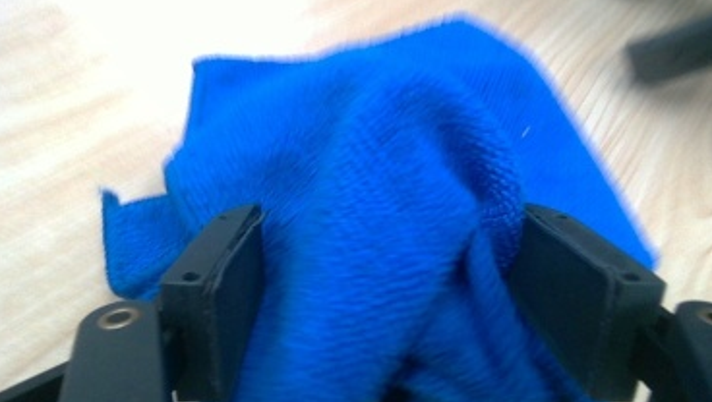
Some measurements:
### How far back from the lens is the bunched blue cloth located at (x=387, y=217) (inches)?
About 3.4 inches.

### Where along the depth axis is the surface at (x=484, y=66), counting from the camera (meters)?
About 0.129 meters.

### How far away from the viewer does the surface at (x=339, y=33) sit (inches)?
About 8.2 inches.

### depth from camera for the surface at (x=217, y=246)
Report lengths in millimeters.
About 77 millimeters.

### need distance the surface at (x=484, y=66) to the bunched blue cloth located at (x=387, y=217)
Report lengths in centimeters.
About 7.0 centimeters.

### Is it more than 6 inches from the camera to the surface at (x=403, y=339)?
No.

